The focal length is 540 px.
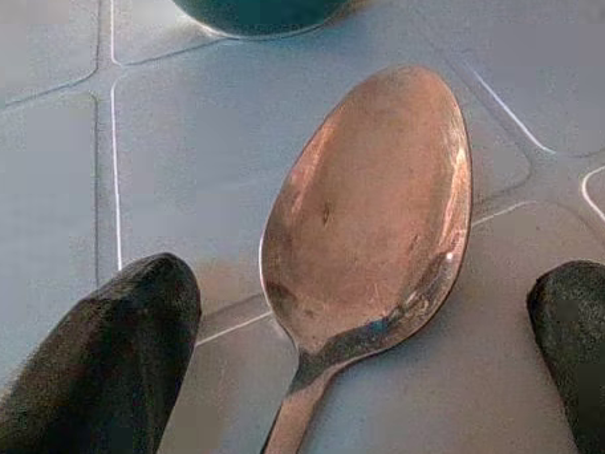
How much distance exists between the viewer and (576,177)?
128mm

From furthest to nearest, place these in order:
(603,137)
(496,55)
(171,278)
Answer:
(496,55)
(603,137)
(171,278)

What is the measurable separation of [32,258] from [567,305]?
0.114 meters

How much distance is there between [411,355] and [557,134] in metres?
0.075

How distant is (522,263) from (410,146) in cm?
3.5

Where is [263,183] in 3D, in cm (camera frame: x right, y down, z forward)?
(-1.0, -1.1, 13.8)

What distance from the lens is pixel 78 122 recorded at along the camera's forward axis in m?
0.161

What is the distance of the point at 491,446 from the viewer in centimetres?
8.9

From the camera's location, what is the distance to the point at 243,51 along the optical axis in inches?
7.04

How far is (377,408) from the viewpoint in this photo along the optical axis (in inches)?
3.75

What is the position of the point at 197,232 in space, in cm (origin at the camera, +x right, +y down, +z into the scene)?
(-2.5, 0.2, 12.8)

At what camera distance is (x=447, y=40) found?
6.80 inches

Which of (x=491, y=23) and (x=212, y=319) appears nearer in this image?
(x=212, y=319)

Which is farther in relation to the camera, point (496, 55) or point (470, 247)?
point (496, 55)

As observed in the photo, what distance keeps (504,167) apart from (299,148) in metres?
0.053

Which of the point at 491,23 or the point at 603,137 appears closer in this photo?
the point at 603,137

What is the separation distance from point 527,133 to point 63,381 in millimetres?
124

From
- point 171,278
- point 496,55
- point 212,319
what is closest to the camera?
point 171,278

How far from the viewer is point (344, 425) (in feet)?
0.307

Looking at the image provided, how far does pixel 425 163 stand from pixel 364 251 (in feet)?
0.075

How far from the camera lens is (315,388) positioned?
98mm

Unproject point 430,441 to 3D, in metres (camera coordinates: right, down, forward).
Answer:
(0.022, 0.037, 0.091)

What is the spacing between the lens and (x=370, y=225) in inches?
4.33
